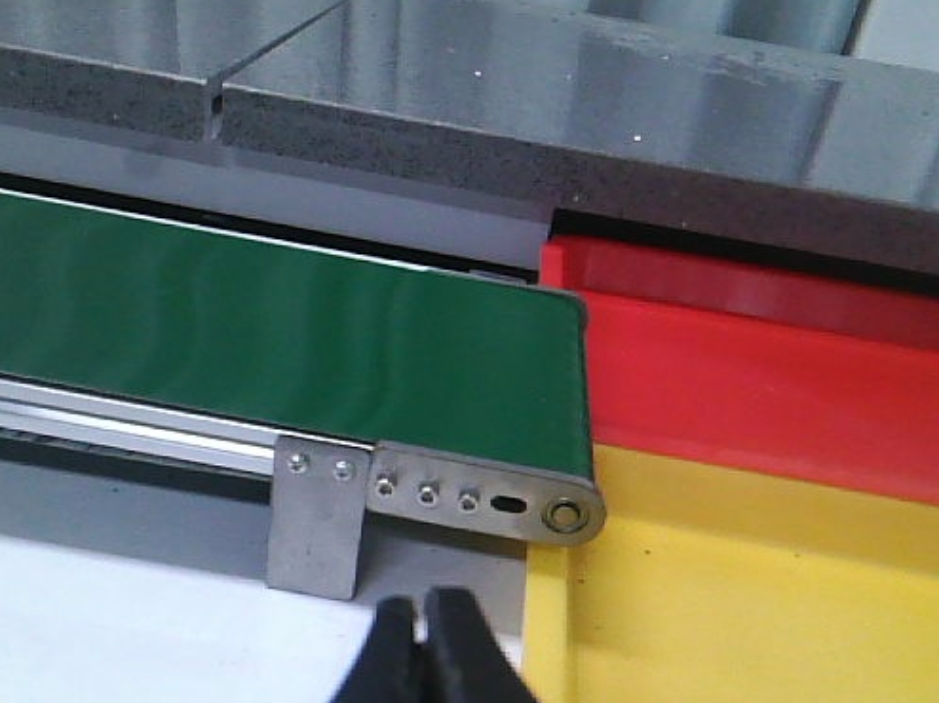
**Lateral shift needed to align the end effector with the yellow tray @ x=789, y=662?**
5.3in to the right, more or less.

**How far away from the fingertips is the green belt?**
The gap is 9.4in.

**How far is it, along the gripper's heading, from the fingertips to the yellow tray?**
Approx. 7.9in.

